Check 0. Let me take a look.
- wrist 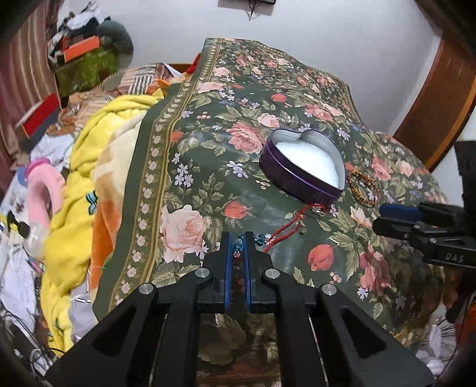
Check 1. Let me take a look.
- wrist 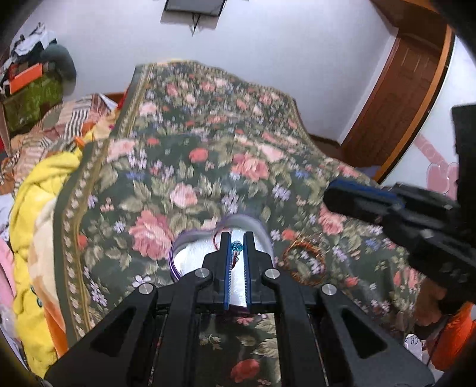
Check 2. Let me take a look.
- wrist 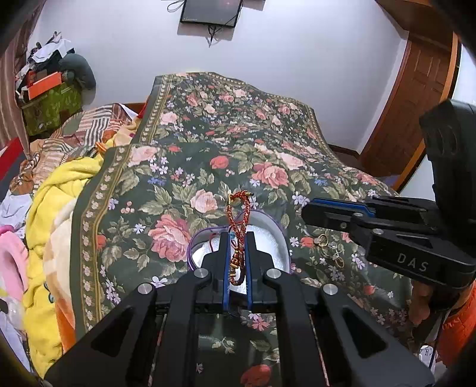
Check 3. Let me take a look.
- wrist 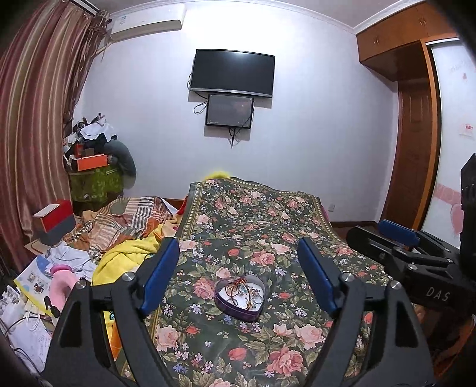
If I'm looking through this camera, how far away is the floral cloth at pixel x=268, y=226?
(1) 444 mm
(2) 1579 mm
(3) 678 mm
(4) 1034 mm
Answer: 3
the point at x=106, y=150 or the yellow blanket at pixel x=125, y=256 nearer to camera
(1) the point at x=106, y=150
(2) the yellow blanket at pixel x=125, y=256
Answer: 2
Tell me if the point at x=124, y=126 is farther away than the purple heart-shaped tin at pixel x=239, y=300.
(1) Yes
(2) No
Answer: 1
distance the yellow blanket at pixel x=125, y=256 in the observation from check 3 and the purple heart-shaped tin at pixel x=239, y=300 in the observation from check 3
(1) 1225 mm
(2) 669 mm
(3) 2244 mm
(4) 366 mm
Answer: 4
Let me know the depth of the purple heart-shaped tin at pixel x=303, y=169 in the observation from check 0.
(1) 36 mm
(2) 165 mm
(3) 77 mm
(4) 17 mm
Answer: 2
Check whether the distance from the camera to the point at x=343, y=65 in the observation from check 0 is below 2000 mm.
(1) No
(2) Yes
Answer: 2
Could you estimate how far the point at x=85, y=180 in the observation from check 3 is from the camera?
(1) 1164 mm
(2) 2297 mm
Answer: 1
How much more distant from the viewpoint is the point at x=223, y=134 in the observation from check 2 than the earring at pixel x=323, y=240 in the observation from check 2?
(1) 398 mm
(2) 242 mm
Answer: 2
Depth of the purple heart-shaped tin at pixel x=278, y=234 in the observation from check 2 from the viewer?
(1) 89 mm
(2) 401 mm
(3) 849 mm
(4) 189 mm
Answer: 4
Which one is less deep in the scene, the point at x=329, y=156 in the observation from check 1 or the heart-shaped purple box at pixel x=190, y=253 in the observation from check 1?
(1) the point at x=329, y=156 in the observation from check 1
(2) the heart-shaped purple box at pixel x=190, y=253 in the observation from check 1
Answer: 2
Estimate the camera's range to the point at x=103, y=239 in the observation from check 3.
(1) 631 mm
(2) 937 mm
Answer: 1
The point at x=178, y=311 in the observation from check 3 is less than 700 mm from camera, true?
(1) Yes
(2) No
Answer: 1
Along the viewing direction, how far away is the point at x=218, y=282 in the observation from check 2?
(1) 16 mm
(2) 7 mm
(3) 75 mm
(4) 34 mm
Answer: 3
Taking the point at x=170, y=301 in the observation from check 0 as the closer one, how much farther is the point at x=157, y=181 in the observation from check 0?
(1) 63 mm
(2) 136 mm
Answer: 2
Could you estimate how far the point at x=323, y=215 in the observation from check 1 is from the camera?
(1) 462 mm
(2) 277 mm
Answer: 2
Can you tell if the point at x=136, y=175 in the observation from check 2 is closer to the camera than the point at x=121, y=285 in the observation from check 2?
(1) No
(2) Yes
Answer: 1
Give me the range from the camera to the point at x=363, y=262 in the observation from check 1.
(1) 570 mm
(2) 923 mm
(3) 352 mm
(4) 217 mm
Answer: 4
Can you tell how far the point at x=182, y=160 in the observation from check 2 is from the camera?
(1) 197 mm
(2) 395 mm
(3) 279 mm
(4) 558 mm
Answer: 3
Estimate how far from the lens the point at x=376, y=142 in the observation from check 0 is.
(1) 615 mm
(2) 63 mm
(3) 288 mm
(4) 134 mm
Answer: 3
